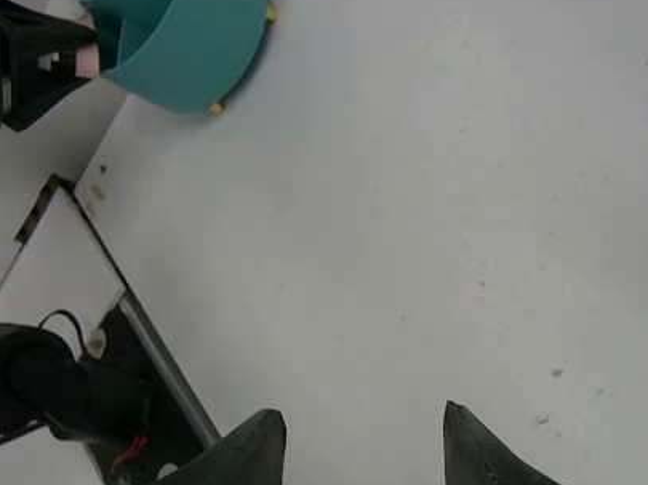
The round teal container at (178, 15) sits 416 millimeters from the gripper's fingertips.
